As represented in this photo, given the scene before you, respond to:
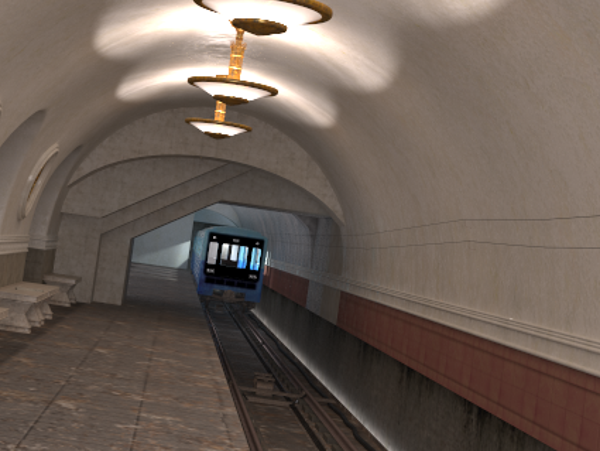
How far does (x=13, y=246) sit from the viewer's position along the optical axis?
1788cm

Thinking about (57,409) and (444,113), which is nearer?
(57,409)

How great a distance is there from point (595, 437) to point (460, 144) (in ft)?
13.2

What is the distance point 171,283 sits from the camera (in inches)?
1600

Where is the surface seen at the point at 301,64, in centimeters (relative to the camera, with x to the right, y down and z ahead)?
(2, -201, 1564)

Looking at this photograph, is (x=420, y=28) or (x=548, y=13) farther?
(x=420, y=28)

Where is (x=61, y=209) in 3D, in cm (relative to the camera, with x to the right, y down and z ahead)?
(-458, -29, 2380)

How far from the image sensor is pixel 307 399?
72.1 ft

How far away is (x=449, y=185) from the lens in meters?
14.1

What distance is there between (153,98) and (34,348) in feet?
22.4

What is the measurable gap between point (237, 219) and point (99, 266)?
113 ft

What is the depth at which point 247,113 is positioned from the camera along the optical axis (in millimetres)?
23029

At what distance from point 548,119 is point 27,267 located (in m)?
14.3

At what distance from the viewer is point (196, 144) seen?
76.0 feet

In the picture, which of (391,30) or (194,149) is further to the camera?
(194,149)

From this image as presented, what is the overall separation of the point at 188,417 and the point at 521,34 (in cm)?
443

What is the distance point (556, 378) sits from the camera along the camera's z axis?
10.6 meters

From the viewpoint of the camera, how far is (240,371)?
2738 cm

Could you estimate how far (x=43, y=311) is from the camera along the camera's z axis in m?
19.4

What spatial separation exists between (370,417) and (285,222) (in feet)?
53.4

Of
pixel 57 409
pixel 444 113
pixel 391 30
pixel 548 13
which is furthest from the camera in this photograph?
pixel 444 113

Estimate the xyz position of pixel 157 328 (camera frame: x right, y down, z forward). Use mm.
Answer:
(-2356, 1699, 20672)

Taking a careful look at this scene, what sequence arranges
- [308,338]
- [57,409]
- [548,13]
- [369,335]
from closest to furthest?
1. [548,13]
2. [57,409]
3. [369,335]
4. [308,338]
